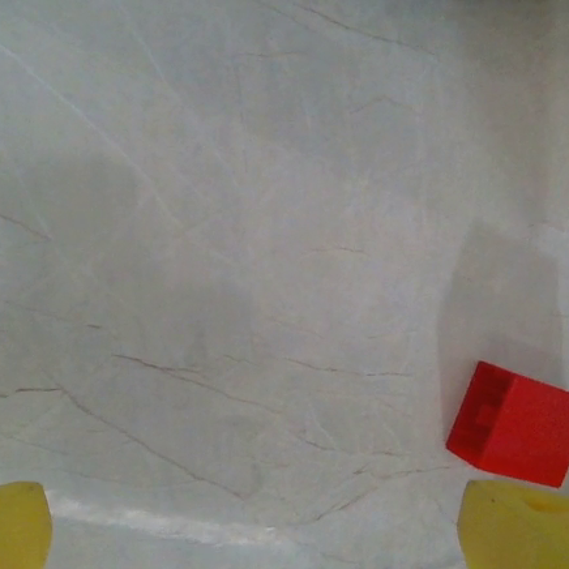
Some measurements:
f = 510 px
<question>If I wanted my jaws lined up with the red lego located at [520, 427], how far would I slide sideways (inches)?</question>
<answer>3.3 in right</answer>
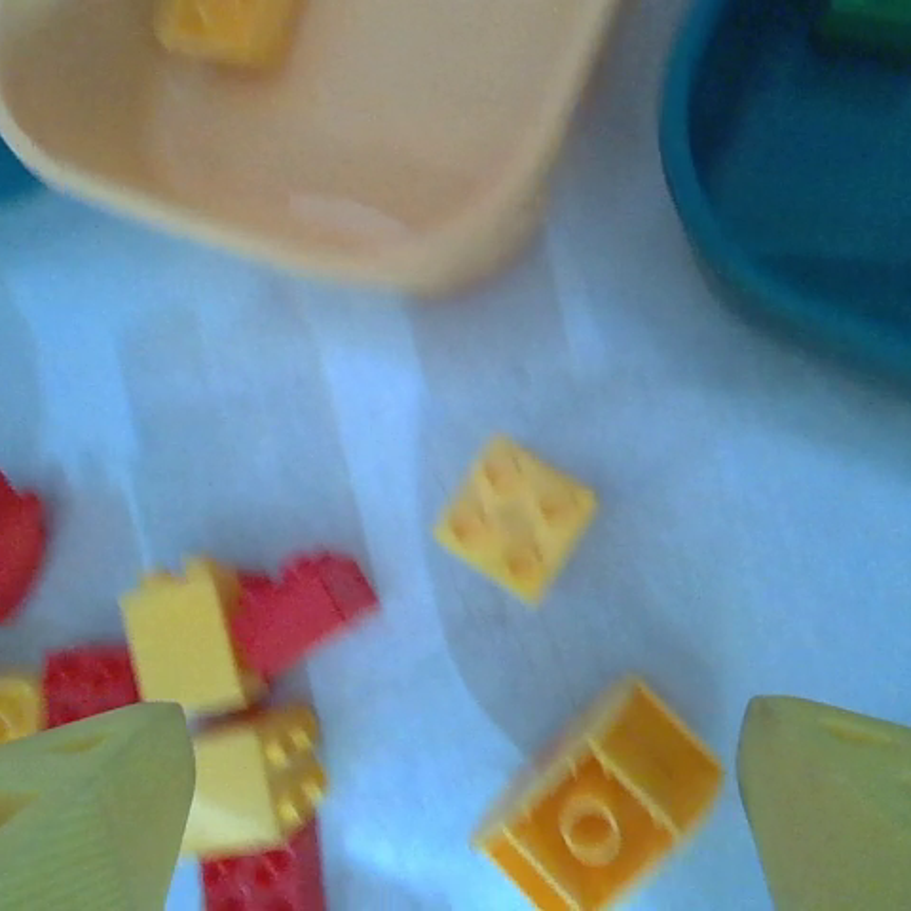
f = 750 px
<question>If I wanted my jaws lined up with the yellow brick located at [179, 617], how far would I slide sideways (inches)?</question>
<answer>3.2 in left</answer>
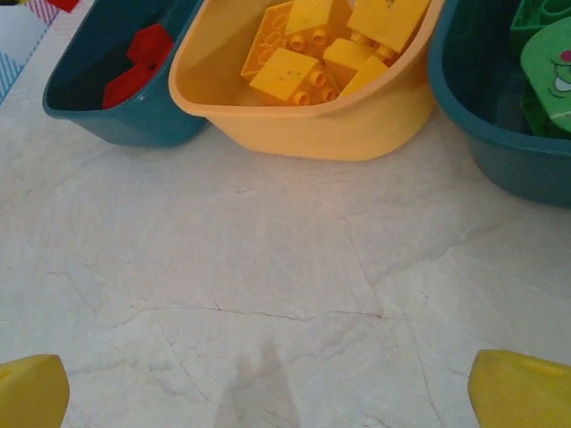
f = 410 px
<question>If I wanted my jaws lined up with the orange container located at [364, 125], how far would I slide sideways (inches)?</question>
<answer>1.9 in right</answer>
